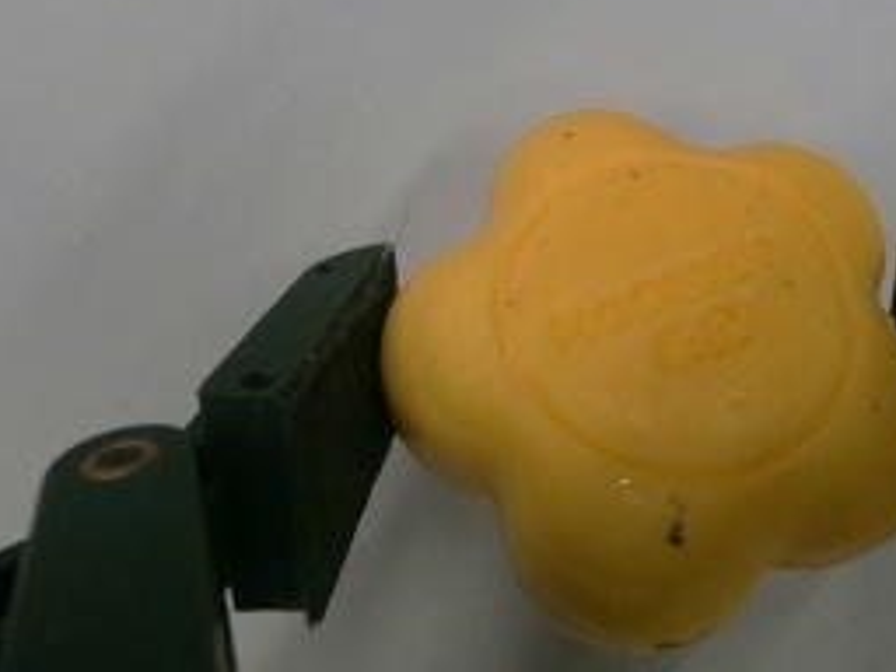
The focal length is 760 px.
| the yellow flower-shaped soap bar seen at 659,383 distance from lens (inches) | 3 |
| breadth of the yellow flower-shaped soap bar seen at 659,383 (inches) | 2 |
